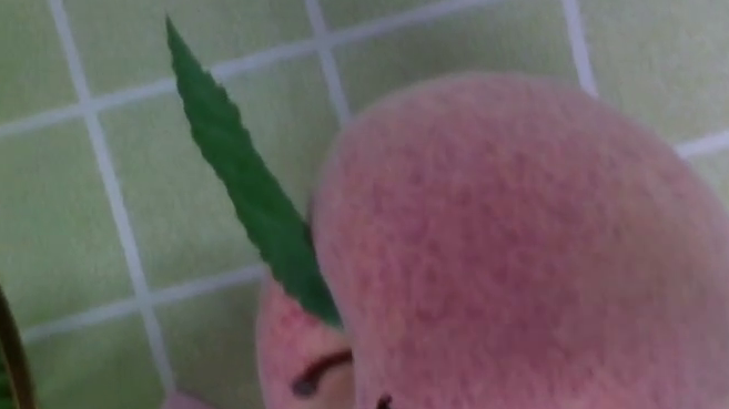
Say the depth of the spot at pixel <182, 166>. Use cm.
About 20.0 cm
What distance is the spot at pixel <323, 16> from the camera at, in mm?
About 202 mm
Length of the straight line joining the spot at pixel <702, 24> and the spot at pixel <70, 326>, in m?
About 0.140 m
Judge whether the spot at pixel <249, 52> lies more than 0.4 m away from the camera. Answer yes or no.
No
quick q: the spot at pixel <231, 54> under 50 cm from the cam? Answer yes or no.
Yes
